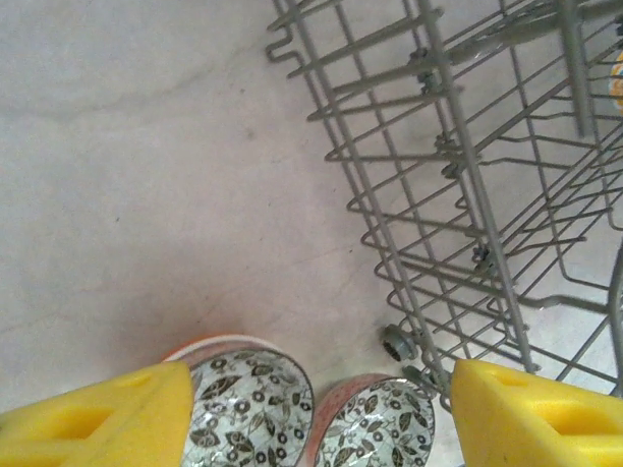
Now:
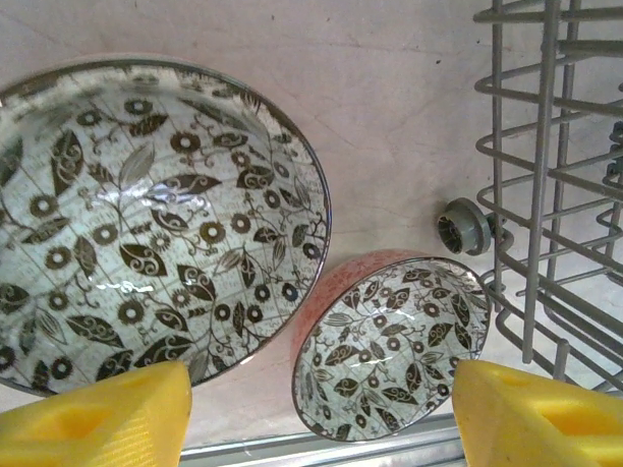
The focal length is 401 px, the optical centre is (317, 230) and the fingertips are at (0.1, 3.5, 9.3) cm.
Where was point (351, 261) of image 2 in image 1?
[331, 394]
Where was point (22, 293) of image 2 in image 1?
out of view
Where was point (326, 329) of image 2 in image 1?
[328, 441]
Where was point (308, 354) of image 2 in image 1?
[320, 464]
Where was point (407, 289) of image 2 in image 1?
[375, 395]
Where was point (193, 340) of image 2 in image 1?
out of view
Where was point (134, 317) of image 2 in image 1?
out of view
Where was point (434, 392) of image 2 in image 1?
[413, 465]
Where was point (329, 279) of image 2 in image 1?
[320, 411]
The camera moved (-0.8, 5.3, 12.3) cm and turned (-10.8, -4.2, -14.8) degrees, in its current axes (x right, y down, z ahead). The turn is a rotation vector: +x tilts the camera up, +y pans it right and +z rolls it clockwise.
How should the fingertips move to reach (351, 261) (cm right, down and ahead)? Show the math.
Same point in image 1: (331, 394)
Lens distortion: small
Without the rotation = (331, 394) rotated by (10.8, 4.2, 14.8) degrees = (328, 314)
Disparity in y = 314 − 261 = 53 px
Pixels from centre = 314 − 230 = 84 px
Depth = (focal length × move down − pixels from centre × move ahead) / disparity = (401 × 5.3 − 84 × 12.3) / 53 = (2125.3 − 1033.2) / 53 = 1092.1 / 53 = 20.6 cm
Right of the camera = (x − centre x) × depth / focal length = (351 − 317) × 20.6 / 401 = 1.7 cm
Down from the camera = (y − centre y) × depth / focal length = (261 − 230) × 20.6 / 401 = 1.6 cm
From the fingertips = (right, down, depth) − fingertips = (1.7, 1.6, 20.6) − (0.1, 3.5, 9.3) = (1.6, -1.9, 11.3) cm
Between the fingers? no
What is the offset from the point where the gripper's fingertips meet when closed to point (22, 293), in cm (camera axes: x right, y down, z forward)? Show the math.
Same point in image 1: out of view, so can't triangulate
Depth by eye ≈ 13.3 cm
Right of the camera = (x − centre x) × depth / focal length = (22 − 317) × 13.3 / 401 = -9.8 cm
Down from the camera = (y − centre y) × depth / focal length = (293 − 230) × 13.3 / 401 = 2.1 cm
From the fingertips = (right, down, depth) − fingertips = (-9.8, 2.1, 13.3) − (0.1, 3.5, 9.3) = (-9.9, -1.4, 4.0) cm
Between the fingers? no
